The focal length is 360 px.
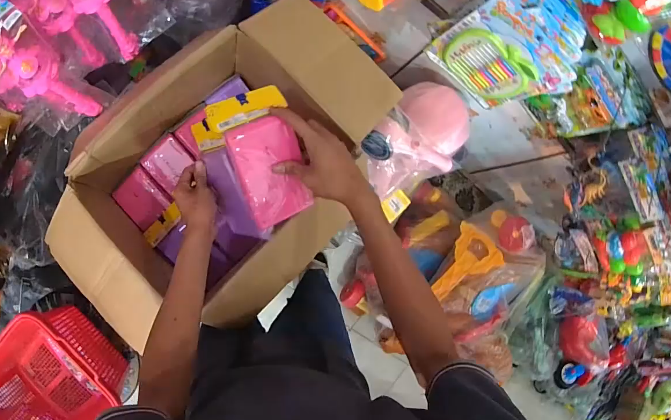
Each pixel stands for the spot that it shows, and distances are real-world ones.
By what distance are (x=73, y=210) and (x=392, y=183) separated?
0.762 metres

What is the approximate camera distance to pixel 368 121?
0.679 meters

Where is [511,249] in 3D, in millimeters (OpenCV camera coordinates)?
(595, 135, 1095)

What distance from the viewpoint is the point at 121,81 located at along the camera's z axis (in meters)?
1.184

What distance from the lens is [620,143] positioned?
0.733 m

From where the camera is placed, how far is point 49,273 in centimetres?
85.4

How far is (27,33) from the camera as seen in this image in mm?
318

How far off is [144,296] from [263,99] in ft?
1.272

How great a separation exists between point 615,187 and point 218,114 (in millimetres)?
1013

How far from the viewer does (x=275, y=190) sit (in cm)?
53.3

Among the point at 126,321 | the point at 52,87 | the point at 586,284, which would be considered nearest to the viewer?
the point at 52,87

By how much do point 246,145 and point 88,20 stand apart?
46.9 cm

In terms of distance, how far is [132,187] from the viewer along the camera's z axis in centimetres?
72.5

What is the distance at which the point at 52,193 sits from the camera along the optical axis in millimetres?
793

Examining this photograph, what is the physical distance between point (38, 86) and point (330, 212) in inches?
23.27

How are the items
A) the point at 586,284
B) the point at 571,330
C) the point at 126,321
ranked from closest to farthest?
the point at 126,321 → the point at 586,284 → the point at 571,330

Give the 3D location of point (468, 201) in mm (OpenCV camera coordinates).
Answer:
(681, -42, 1738)

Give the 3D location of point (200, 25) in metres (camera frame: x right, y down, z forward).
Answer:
(-0.358, -0.502, 0.821)

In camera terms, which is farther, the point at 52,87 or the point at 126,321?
the point at 126,321

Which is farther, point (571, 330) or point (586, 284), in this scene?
point (571, 330)

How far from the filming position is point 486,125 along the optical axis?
127.8 cm

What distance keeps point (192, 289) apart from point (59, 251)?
0.332 metres

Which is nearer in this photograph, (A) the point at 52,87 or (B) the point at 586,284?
(A) the point at 52,87
